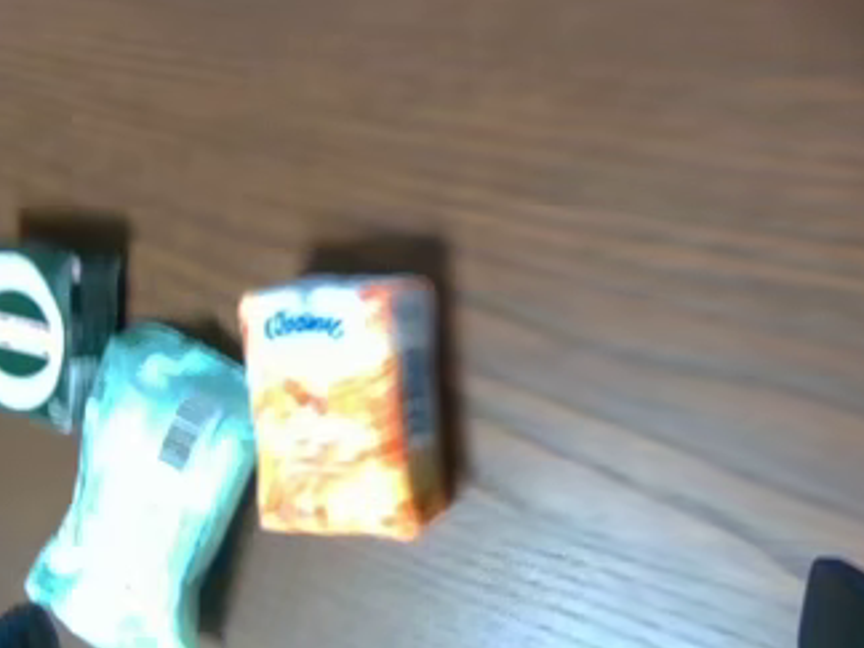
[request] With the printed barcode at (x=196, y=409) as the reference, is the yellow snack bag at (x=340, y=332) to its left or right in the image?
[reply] right
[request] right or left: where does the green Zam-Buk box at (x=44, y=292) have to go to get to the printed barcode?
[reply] right
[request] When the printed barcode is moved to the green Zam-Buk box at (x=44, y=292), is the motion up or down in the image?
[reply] up
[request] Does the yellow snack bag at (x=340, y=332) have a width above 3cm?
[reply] yes
